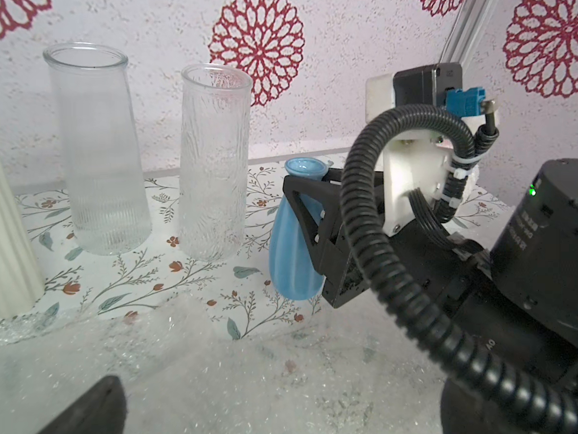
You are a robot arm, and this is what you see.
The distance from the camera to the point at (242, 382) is 30 centimeters.
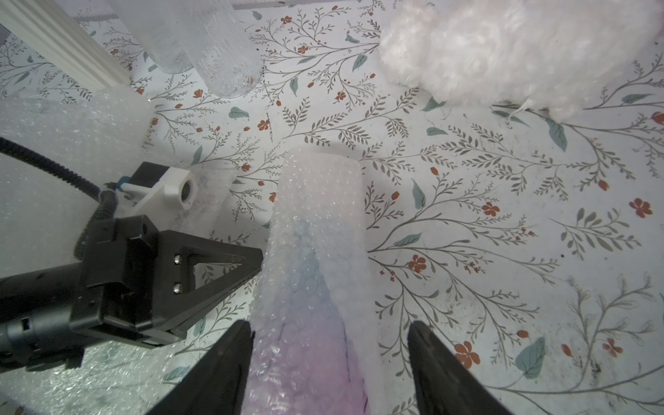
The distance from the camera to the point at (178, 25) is 26 centimeters.
